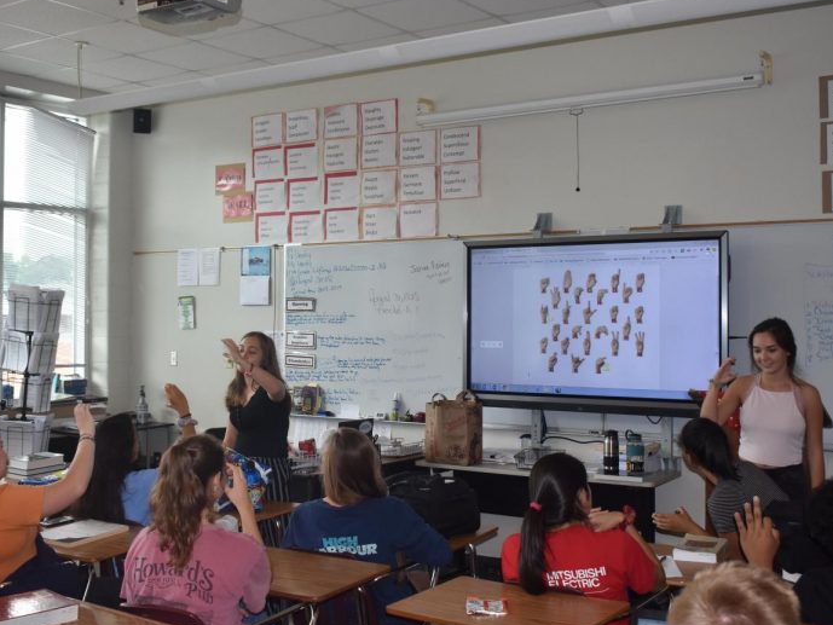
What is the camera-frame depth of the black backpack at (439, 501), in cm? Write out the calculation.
Edge pixels: (405, 473), (476, 531)
Physical size across the view ≈ 38.5 cm
Size in the image = √((476 − 405)² + (531 − 473)²) = 92 px
Focal length ≈ 980 px
Distance from the camera = focal length × physical size ÷ size in the image = 980 × 38.5 ÷ 92 = 410.1 cm
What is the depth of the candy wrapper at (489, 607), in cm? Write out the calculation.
Edge pixels: (465, 605), (507, 608)
Physical size across the view ≈ 11.6 cm
Size in the image = √((507 − 465)² + (608 − 605)²) = 42 px
Distance from the camera = focal length × physical size ÷ size in the image = 980 × 11.6 ÷ 42 = 270.7 cm
